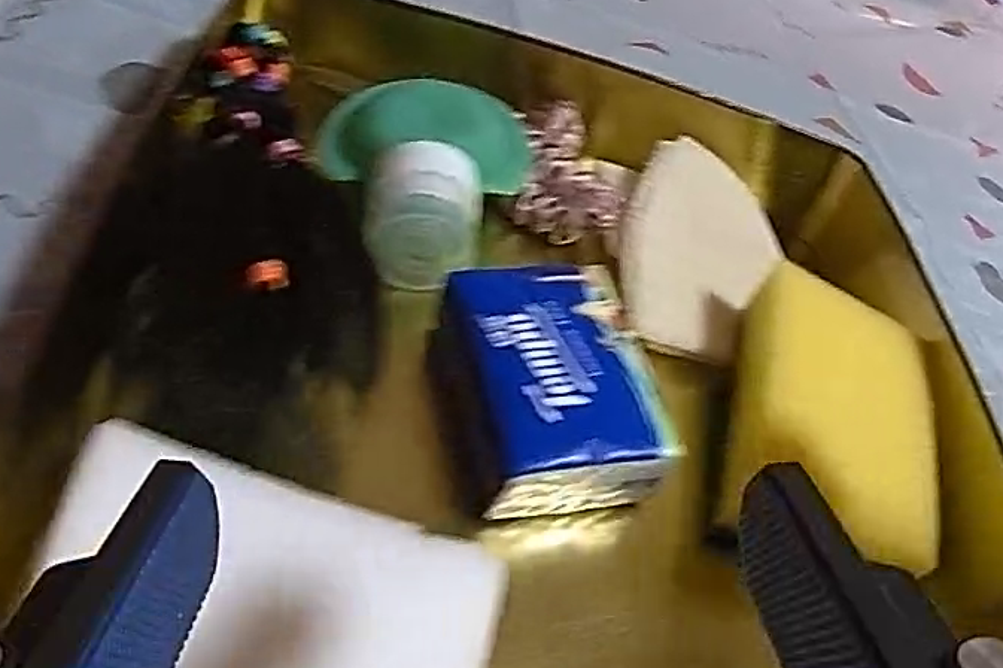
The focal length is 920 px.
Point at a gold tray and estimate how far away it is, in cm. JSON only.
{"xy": [632, 661], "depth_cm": 22.3}
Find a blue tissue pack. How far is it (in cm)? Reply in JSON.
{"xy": [558, 419], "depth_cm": 24.0}
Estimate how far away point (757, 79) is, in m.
0.56
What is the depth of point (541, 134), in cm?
34.7
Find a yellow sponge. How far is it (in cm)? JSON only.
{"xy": [832, 379], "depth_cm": 27.7}
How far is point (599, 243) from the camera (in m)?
0.34
